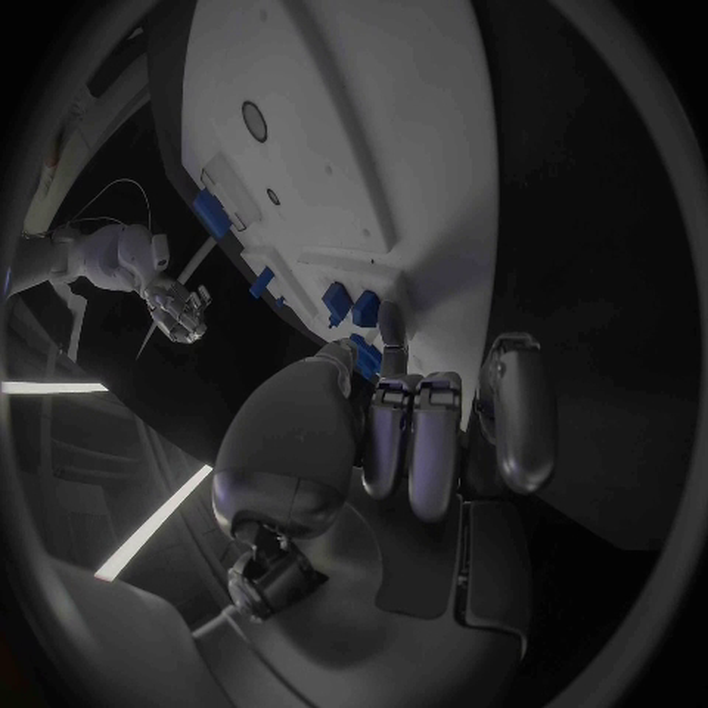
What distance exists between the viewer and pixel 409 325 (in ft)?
0.442

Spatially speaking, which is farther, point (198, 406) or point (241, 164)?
point (198, 406)

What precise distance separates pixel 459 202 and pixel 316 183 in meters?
0.069

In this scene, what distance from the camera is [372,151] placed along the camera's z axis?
0.215ft

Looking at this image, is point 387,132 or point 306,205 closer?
point 387,132

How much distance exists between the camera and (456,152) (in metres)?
0.047

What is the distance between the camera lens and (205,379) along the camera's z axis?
1.052m

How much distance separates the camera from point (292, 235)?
148 millimetres

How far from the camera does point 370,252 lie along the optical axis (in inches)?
4.68

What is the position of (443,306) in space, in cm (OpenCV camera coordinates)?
(5.0, -2.3, 10.8)

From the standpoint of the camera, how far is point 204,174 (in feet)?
0.423

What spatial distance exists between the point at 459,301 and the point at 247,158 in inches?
6.32

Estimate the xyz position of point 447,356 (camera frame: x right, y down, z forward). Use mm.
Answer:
(69, 1, 143)

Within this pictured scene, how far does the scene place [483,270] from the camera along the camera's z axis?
0.240 feet

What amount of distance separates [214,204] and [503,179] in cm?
30.9

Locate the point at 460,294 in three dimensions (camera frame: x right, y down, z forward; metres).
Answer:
(0.053, -0.025, 0.092)

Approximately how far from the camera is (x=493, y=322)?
89mm

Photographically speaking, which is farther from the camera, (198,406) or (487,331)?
(198,406)

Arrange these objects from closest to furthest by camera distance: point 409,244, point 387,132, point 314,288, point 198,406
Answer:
point 387,132 < point 409,244 < point 314,288 < point 198,406

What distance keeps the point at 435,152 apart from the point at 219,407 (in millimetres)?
1472

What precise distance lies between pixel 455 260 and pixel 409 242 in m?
0.024

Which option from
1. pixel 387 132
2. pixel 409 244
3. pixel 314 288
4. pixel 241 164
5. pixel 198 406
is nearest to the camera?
pixel 387 132

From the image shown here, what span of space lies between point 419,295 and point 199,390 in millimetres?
1393
